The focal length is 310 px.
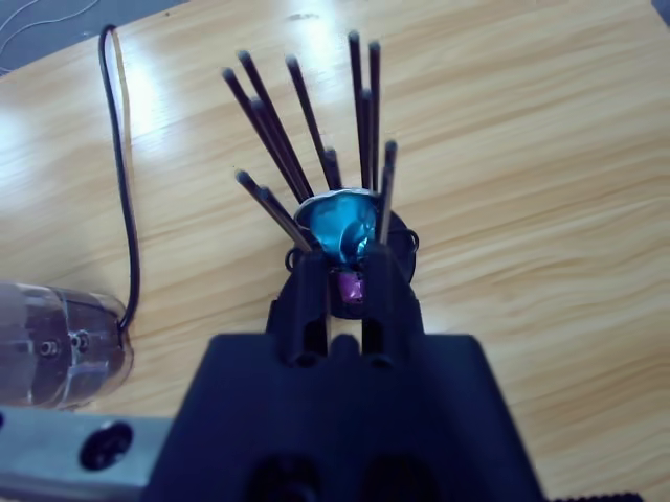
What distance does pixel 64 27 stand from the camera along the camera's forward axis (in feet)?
4.448

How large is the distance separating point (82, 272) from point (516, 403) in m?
0.413

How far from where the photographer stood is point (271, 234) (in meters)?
0.295

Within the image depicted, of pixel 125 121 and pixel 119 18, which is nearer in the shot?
pixel 125 121

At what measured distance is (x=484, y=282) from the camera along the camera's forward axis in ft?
0.892

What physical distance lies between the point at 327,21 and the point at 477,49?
16.4cm

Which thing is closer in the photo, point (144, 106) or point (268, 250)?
point (268, 250)

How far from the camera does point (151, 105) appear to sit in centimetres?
33.3

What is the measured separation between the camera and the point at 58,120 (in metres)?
0.340

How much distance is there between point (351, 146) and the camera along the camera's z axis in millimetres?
307

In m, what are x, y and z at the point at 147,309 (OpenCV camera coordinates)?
(-0.183, 0.041, 0.290)

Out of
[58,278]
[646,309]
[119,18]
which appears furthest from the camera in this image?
[119,18]

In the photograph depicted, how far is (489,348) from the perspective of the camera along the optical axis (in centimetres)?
26.1

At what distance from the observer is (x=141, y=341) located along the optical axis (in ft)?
0.933

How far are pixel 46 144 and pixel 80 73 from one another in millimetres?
94

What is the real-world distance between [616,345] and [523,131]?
207mm

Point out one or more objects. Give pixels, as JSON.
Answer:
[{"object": "blue capsule", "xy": [337, 222]}, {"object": "purple capsule", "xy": [348, 288]}, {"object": "capsule rack", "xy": [312, 127]}, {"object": "black cable", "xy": [120, 158]}]

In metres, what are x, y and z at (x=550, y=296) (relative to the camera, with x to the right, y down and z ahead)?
(0.177, 0.027, 0.266)
